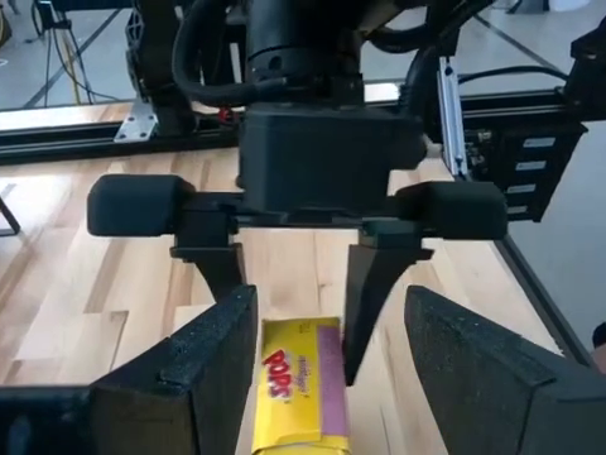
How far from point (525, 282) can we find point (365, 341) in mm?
261

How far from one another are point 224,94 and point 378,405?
9.53 inches

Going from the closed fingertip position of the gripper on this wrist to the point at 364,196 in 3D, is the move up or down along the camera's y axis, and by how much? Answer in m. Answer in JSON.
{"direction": "up", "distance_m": 0.030}

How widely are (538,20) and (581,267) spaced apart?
2.988 metres

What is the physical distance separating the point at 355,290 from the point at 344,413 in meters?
0.059

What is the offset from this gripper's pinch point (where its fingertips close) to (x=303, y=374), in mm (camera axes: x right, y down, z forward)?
(-8, 47, 77)

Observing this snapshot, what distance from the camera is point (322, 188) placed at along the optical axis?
13.2cm

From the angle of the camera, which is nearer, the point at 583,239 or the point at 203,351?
the point at 203,351

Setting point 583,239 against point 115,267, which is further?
point 583,239

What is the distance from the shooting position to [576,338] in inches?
13.52

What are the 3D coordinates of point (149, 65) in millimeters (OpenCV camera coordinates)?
(-191, -201, 503)

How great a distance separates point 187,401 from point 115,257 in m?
0.412

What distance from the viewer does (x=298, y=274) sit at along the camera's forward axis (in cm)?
40.0

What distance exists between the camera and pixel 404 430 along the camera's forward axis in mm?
287

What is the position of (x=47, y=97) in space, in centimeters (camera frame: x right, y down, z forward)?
(-182.3, -92.2, 286.1)

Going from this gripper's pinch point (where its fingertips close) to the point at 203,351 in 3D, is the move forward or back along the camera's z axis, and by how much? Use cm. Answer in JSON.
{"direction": "back", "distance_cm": 4.1}

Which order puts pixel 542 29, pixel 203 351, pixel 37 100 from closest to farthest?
pixel 203 351 < pixel 37 100 < pixel 542 29

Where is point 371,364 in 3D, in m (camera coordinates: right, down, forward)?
(0.055, 0.109, 0.326)

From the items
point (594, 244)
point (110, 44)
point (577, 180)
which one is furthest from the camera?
point (110, 44)

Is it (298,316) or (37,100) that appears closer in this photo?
(298,316)

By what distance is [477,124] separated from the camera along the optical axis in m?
0.622

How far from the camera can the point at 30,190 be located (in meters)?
0.524

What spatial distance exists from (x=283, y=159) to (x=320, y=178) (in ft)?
0.043

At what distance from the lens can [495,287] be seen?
1.264 feet

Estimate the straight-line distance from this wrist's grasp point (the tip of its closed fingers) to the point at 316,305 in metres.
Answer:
0.266

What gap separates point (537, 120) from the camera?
63.1 cm

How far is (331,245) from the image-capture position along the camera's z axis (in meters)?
0.429
